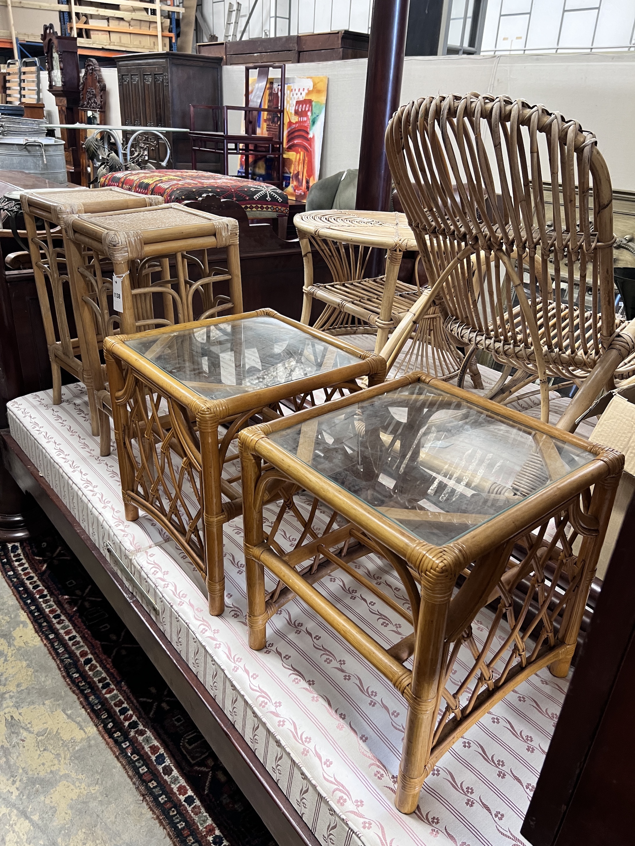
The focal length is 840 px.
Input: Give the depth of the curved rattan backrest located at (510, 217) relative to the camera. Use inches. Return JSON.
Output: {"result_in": 74.2}
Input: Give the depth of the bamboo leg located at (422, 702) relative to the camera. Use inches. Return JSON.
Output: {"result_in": 52.5}
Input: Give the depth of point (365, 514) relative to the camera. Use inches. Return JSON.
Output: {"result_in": 52.3}
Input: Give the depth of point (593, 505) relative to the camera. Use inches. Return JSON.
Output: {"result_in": 59.5}
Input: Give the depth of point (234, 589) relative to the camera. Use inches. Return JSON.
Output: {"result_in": 78.8}
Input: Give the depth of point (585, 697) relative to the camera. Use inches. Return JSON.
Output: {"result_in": 46.0}
